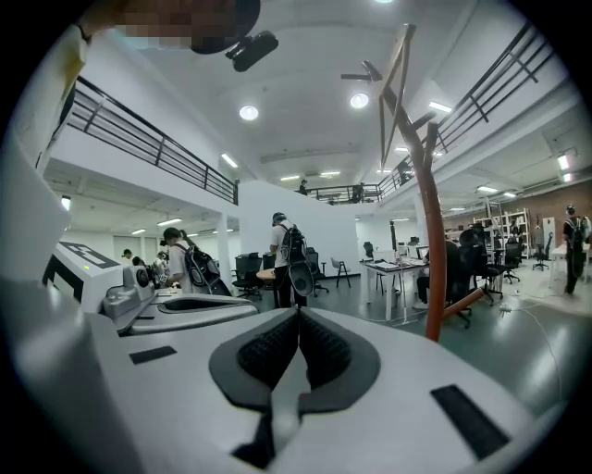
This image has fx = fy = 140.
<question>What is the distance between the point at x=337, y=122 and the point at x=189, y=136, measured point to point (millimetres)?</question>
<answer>Approx. 5152 millimetres.</answer>
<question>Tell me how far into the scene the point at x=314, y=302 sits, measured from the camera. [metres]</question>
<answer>Approx. 2.939 metres.</answer>
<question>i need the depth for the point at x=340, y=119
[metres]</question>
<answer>Approx. 4.314 metres.</answer>
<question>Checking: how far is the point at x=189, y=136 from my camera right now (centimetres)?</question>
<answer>Approx. 273.4 centimetres.</answer>
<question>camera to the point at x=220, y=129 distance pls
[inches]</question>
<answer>Approx. 149.8 inches.</answer>
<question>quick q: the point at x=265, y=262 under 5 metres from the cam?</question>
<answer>Yes.</answer>
